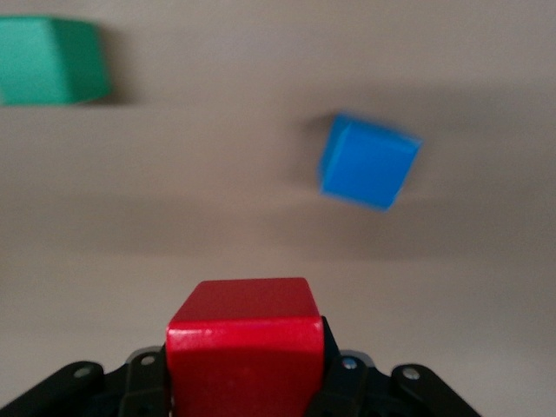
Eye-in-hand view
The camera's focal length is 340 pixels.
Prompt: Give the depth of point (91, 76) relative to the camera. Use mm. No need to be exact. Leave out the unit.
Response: 222

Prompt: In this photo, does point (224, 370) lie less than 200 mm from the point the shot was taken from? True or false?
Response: True.

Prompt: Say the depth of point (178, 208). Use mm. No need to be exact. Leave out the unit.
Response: 286

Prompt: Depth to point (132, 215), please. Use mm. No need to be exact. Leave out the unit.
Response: 291

